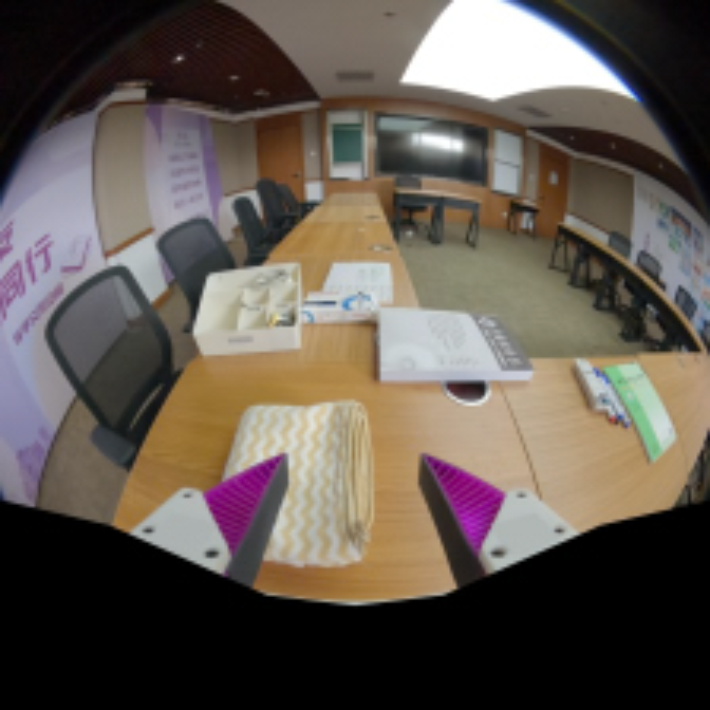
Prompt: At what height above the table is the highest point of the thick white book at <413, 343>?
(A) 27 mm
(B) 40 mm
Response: A

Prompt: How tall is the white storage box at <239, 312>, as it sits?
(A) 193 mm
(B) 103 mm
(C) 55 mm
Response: B

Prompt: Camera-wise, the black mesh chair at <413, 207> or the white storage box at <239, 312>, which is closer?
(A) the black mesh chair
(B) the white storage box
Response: B

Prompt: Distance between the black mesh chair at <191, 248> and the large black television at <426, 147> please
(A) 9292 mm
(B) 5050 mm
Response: B

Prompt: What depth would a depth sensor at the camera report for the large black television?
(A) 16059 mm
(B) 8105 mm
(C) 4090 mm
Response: C

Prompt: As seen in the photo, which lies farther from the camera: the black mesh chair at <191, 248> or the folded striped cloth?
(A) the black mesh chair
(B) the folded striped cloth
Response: A

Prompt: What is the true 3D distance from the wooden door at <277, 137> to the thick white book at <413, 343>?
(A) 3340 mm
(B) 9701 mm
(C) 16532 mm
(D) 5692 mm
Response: D

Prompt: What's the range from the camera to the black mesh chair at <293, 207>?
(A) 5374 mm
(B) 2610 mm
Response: B

